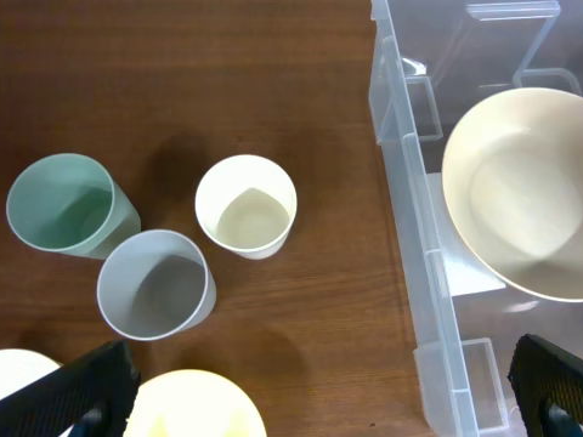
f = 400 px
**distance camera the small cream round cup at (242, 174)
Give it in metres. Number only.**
0.327

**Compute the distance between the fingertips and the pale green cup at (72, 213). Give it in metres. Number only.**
0.343

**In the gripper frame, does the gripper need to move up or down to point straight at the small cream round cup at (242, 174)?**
down

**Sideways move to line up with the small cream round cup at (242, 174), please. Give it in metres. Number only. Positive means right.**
-0.071

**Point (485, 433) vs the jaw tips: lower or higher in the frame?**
lower

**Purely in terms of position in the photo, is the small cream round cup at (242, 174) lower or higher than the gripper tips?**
higher

